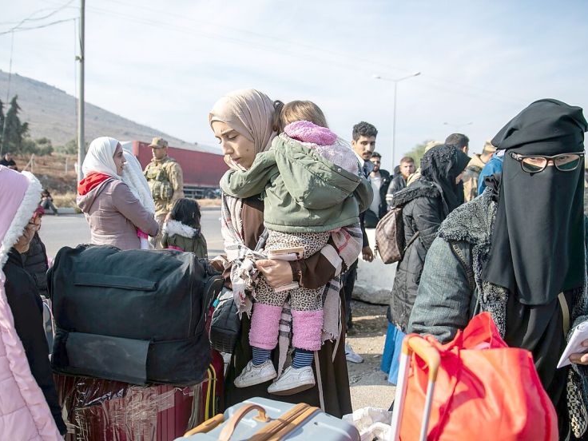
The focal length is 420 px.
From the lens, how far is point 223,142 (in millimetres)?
2044

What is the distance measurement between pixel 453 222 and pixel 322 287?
68 cm

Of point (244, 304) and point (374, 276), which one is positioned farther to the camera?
point (374, 276)

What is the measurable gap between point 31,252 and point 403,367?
297cm

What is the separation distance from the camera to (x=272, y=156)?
190 cm

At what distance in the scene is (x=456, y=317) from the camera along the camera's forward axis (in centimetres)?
160

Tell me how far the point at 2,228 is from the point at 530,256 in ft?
6.42

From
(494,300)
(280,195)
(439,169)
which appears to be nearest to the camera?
(494,300)

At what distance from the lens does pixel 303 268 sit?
190 cm

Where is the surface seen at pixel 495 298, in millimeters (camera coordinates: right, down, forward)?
(744, 287, 1568)

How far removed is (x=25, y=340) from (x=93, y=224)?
1.86 meters

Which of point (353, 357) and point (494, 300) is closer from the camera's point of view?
point (494, 300)

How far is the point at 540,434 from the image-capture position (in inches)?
45.0

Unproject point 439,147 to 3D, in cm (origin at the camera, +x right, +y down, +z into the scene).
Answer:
(127, -64, 370)

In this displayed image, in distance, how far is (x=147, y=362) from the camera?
1.58 metres

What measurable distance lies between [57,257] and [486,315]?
1622 millimetres

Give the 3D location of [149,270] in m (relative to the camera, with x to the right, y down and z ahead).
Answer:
(-0.56, 0.20, 1.64)

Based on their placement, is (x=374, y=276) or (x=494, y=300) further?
(x=374, y=276)

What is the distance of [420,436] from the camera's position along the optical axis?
45.7 inches

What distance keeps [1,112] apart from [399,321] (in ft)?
168

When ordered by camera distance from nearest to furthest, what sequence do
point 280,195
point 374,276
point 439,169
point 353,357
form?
point 280,195 < point 439,169 < point 353,357 < point 374,276

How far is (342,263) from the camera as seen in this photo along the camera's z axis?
201cm

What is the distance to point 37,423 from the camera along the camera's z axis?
152 cm
